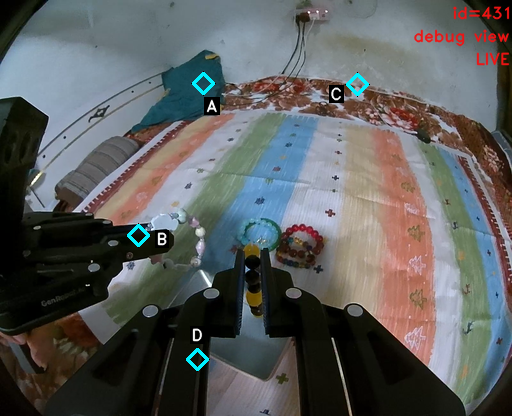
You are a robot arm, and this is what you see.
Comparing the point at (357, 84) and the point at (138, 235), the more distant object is the point at (357, 84).
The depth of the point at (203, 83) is 34.3 inches.
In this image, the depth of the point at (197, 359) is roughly 1.8 inches.
